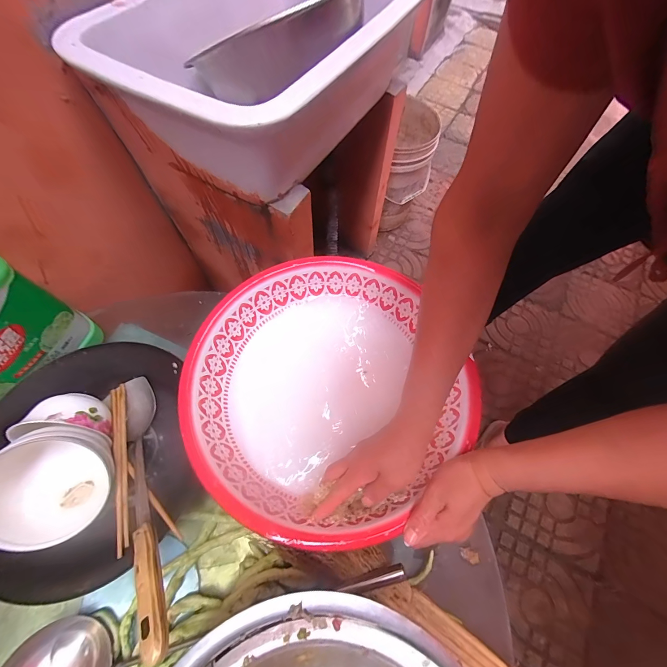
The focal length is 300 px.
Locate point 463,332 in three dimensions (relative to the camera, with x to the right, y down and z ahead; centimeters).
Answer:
(14.2, -0.1, 33.1)

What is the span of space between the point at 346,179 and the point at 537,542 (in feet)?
3.810

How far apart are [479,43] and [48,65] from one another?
7.737ft

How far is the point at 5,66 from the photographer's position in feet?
1.365

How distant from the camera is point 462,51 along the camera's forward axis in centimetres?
178.7

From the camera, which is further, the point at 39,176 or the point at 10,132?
the point at 39,176

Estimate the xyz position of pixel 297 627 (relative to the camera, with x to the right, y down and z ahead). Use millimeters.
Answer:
(-34, 280, 289)

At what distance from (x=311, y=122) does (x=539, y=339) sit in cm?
104.2

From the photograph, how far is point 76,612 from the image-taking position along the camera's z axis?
0.386 metres

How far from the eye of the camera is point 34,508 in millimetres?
405

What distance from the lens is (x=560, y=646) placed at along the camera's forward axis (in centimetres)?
73.5

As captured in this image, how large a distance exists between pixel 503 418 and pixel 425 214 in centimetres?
87.9

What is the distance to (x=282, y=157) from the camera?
0.483m

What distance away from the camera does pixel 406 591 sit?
370 mm

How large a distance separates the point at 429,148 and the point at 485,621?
3.689 ft

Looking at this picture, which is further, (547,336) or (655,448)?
(547,336)

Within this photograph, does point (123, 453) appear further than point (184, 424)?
Yes

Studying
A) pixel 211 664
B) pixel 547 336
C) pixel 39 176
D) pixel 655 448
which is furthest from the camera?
pixel 547 336

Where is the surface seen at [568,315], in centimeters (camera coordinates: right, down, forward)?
(84.5, -6.5, 109.6)

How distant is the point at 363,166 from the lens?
92.4cm

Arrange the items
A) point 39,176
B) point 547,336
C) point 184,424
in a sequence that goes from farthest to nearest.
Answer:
point 547,336 > point 39,176 > point 184,424

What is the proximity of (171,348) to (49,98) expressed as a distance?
0.430 metres

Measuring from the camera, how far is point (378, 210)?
101.5cm
